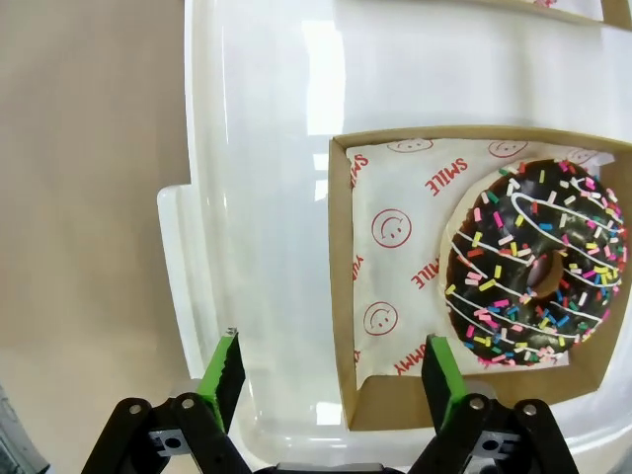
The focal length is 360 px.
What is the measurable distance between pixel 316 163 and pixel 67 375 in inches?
9.60

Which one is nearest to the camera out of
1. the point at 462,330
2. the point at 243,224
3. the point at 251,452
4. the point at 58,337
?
the point at 462,330

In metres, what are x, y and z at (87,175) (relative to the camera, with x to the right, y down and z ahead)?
(-0.130, -0.040, 0.172)

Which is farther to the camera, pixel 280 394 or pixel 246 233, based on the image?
pixel 280 394

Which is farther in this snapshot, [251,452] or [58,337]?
[58,337]

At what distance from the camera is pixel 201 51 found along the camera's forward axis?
0.135m

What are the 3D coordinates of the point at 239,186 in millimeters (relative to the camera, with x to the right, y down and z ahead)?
(-35, -27, 157)

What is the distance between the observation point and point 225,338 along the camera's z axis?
0.135m

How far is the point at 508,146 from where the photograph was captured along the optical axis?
137mm

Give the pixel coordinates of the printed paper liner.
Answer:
(395, 248)

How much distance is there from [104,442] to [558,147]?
0.198 meters

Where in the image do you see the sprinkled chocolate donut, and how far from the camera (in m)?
(533, 261), 0.122 m

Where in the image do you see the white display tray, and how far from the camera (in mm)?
(258, 197), 159 mm

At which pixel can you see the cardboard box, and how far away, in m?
(341, 297), 0.158 m

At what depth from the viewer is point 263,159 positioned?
0.507ft

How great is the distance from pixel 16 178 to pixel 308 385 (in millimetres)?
232

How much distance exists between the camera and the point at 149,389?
208mm

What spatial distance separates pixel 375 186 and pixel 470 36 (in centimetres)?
8.4

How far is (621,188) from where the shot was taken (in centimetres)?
11.9

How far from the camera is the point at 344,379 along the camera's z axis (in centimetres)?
16.2

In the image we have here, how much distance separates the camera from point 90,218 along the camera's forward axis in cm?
17.8
